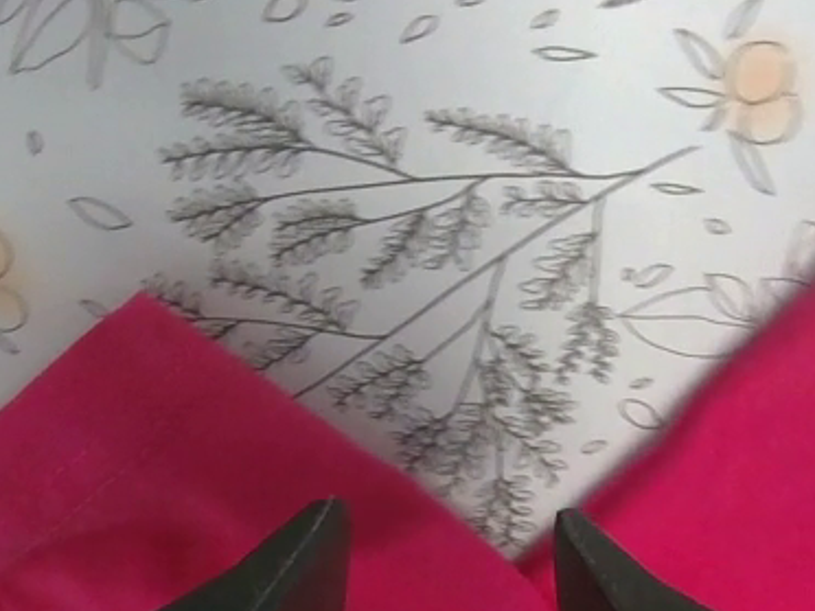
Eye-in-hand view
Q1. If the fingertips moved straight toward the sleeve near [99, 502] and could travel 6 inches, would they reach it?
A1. Yep.

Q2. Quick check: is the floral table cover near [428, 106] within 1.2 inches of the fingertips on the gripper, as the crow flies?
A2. Nope.

